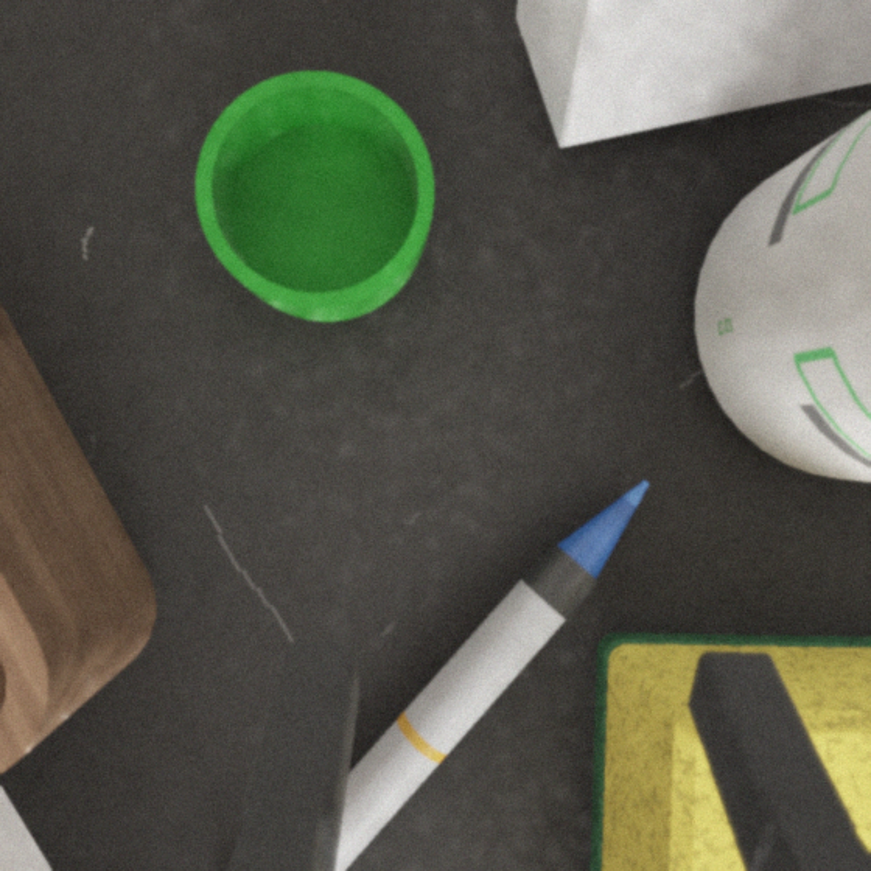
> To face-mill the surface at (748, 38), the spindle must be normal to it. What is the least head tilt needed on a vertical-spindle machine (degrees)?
71°
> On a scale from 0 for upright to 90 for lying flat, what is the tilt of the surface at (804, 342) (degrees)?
0°
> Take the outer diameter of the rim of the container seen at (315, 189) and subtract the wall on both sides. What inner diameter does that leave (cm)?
2.9 centimetres
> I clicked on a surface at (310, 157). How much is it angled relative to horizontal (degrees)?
0°
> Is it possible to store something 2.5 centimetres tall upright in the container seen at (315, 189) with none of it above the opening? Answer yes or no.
no
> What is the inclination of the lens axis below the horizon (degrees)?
87°
